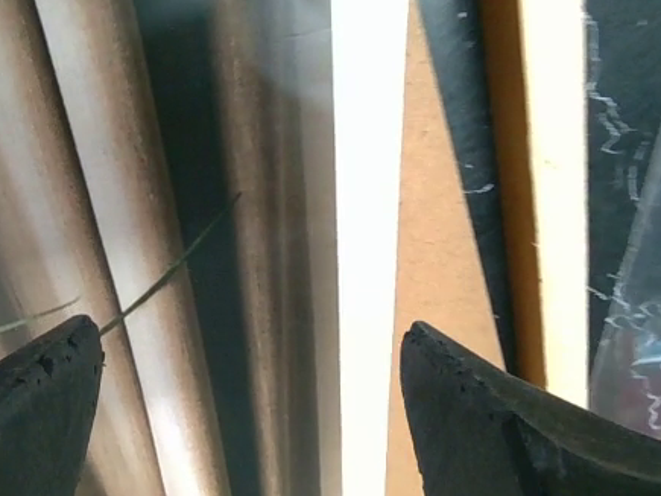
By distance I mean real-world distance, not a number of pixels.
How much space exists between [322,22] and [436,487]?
0.329 feet

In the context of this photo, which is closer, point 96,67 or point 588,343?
point 96,67

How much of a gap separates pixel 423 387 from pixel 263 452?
0.121 m

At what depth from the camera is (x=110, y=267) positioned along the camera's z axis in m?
0.171

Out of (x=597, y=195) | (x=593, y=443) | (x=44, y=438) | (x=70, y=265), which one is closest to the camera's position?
(x=593, y=443)

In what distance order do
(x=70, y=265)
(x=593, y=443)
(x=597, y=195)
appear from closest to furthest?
(x=593, y=443) → (x=70, y=265) → (x=597, y=195)

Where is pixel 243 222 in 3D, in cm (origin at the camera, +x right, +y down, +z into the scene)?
(-2.3, -0.7, 17.4)

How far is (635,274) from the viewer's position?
24.2cm

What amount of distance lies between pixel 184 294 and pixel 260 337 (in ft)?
0.100

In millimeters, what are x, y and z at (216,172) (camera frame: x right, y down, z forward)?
(-29, -19, 163)

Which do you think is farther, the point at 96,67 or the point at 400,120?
the point at 400,120

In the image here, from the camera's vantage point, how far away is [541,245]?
8.08 inches

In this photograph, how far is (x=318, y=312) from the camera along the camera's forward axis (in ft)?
0.663

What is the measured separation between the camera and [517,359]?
0.249 meters

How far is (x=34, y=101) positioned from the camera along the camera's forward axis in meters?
0.141

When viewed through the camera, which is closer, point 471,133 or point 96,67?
point 96,67

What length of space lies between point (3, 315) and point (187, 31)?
92 millimetres

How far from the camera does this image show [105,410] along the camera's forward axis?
0.200 meters

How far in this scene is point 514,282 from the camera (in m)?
0.223

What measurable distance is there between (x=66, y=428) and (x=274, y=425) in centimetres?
11.6

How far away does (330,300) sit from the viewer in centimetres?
20.0

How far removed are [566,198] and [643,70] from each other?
40 millimetres

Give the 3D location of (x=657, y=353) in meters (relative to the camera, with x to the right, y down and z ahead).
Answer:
(0.128, 0.042, 0.274)
